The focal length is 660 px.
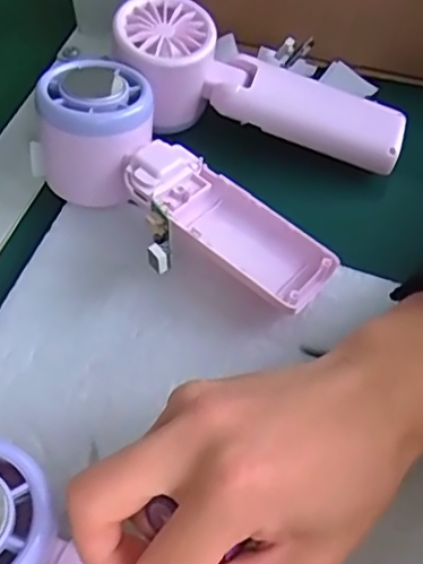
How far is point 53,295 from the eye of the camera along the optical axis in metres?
0.318

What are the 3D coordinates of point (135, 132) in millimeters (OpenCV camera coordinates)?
(-37, -73, 325)

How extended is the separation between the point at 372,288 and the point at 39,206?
0.177m

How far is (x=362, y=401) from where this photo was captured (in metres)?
0.230

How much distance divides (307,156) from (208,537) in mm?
232

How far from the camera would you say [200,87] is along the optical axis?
363 mm

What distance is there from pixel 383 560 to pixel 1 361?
0.183m

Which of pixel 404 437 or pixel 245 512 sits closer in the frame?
pixel 245 512

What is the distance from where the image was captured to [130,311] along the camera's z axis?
1.034 ft

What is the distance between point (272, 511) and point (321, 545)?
28 mm

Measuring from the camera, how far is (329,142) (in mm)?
356

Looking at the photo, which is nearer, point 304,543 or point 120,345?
point 304,543

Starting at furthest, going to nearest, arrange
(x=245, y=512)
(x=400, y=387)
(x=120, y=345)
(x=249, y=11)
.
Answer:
(x=249, y=11) → (x=120, y=345) → (x=400, y=387) → (x=245, y=512)

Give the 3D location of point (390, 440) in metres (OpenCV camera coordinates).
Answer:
(0.062, 0.055, 0.227)

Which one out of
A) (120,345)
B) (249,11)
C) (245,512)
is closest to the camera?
(245,512)

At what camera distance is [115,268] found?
0.326 m

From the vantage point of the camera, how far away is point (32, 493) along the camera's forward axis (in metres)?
0.223

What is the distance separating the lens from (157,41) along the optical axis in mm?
344

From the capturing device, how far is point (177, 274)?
32.6 cm

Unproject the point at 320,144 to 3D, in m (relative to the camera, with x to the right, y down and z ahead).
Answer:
(0.059, -0.075, 0.358)

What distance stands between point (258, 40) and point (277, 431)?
0.929 feet

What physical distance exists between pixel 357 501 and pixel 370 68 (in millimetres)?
283
